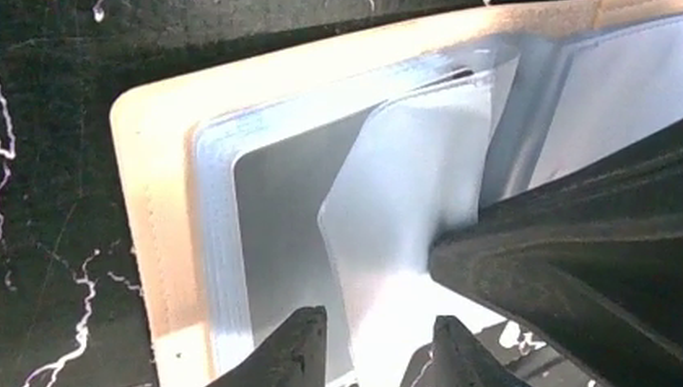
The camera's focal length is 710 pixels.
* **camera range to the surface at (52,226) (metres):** 0.125
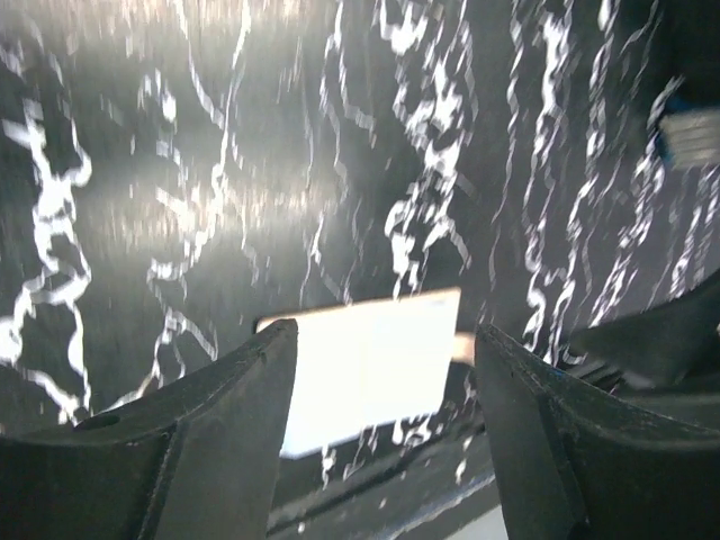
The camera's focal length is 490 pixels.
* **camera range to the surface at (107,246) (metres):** 0.240
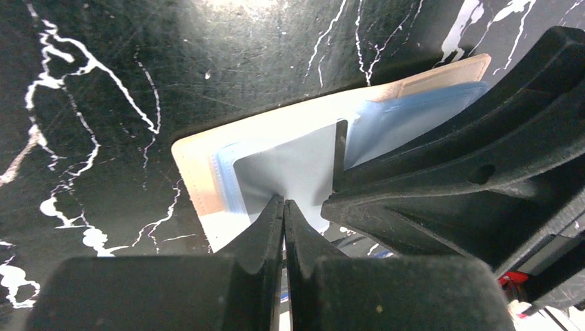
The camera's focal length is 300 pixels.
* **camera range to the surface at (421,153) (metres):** 0.136
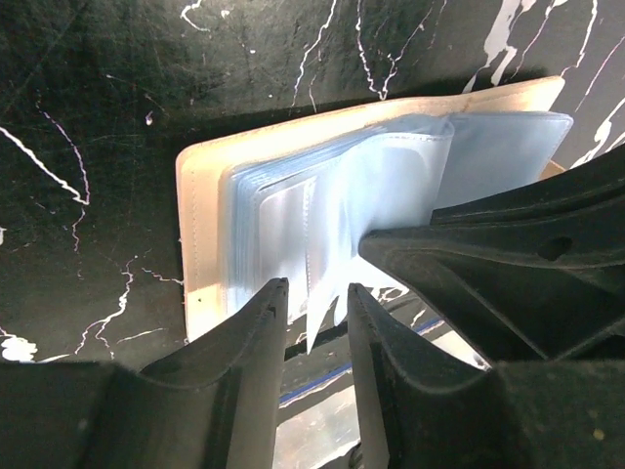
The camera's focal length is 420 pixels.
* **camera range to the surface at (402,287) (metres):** 0.270
